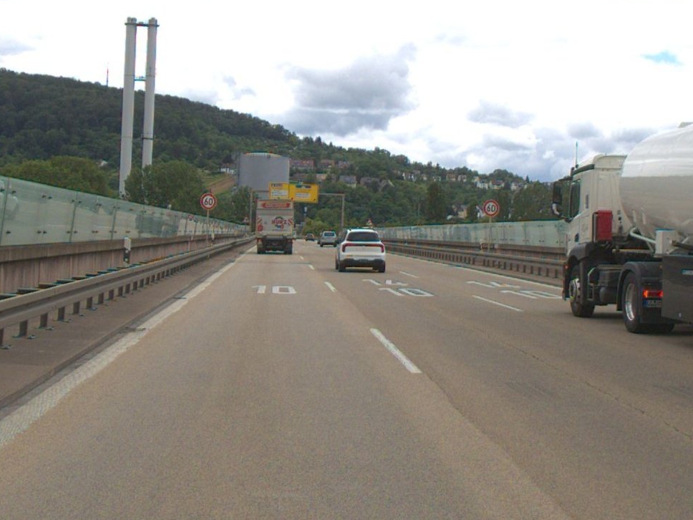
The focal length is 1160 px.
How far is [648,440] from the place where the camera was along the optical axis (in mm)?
9008

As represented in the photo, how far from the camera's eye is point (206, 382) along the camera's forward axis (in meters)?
11.9

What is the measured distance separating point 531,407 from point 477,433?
1.60 m

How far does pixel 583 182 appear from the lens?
76.7 feet

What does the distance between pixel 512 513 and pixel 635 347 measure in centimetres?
1057

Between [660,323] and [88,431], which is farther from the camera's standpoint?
[660,323]

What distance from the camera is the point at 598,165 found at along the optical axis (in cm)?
2221

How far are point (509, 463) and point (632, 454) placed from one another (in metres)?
1.07

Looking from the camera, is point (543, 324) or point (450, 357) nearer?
point (450, 357)

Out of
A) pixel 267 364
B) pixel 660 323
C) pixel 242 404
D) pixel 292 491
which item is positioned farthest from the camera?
pixel 660 323

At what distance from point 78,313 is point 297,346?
4677 mm

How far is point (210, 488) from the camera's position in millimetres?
6995

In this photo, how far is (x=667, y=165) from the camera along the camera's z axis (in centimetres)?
1851

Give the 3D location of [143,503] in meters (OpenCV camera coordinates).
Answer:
(-1.16, 1.32, 6.58)

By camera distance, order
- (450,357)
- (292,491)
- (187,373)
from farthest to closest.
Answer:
(450,357)
(187,373)
(292,491)

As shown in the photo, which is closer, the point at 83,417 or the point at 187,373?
the point at 83,417

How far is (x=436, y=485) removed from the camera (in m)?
7.14

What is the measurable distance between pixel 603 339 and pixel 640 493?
1107 centimetres

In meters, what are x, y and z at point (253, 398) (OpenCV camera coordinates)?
(-0.87, 1.23, 10.79)

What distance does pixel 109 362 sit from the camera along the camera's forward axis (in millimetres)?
13520

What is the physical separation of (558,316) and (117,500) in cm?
1747

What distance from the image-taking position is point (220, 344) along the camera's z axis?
15.9 metres

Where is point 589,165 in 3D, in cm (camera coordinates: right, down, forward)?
(477, -177, 2285)
